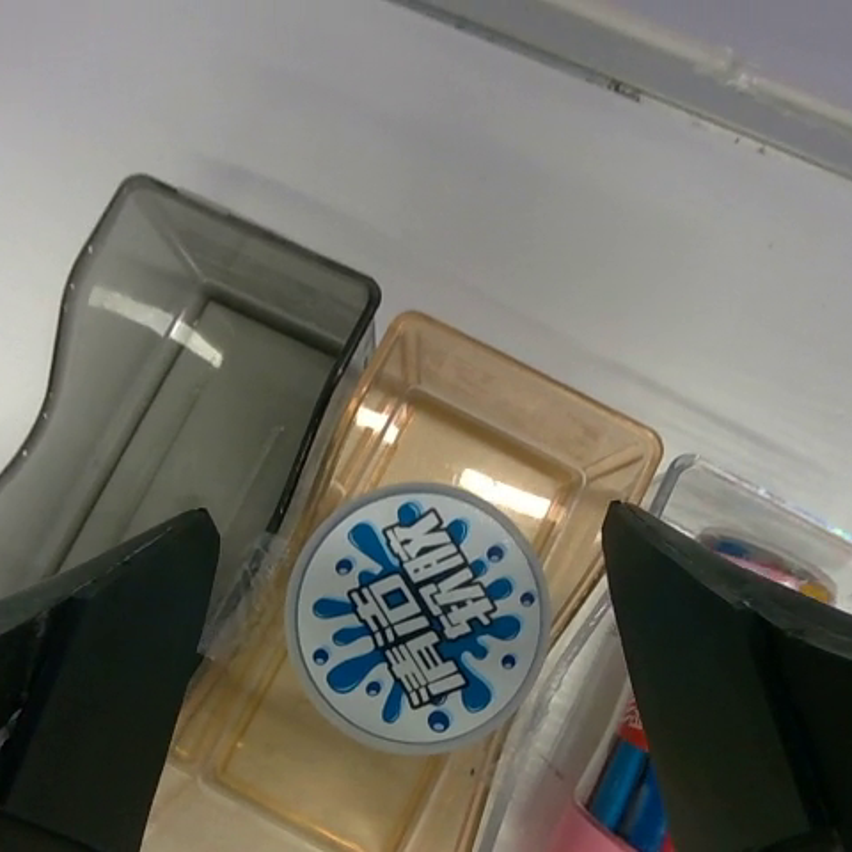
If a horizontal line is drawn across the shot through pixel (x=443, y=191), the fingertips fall below it.
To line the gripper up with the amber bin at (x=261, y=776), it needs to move 2.0 in left.
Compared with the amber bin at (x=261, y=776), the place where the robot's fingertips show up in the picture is higher.
